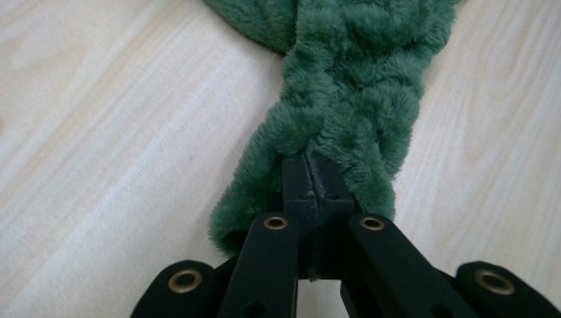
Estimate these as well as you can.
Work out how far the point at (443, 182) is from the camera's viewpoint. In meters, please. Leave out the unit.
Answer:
0.126
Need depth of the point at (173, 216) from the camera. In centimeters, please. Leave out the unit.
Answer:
10.9
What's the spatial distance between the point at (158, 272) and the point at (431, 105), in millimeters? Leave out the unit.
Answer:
138
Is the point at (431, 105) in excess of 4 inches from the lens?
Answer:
yes
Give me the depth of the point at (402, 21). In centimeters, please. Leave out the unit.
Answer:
11.2
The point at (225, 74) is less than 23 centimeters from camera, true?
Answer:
yes
